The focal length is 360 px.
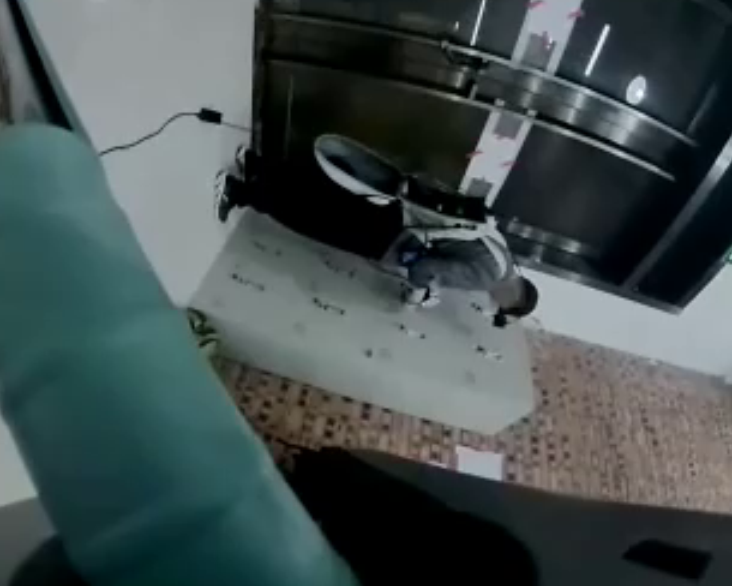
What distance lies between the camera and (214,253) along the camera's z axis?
1812mm

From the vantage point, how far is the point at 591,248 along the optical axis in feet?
7.99

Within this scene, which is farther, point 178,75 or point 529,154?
point 529,154

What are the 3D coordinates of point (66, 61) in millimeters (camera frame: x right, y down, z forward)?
(-610, -499, 507)

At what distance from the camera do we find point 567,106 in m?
1.74

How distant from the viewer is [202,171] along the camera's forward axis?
1.36m

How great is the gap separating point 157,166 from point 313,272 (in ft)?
3.65

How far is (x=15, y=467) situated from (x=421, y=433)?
6.200ft

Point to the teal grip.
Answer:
[118,402]

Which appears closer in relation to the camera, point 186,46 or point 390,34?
point 186,46

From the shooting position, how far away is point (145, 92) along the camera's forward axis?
32.20 inches

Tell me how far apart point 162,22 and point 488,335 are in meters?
2.12

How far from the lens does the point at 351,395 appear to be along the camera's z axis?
2042 millimetres

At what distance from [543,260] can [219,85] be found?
219.8 centimetres

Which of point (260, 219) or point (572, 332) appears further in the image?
point (572, 332)

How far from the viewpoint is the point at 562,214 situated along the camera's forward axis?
2.27 meters

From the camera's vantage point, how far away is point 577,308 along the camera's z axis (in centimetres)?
261.8

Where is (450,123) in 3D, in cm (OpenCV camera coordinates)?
(48.1, -89.9, 187.6)
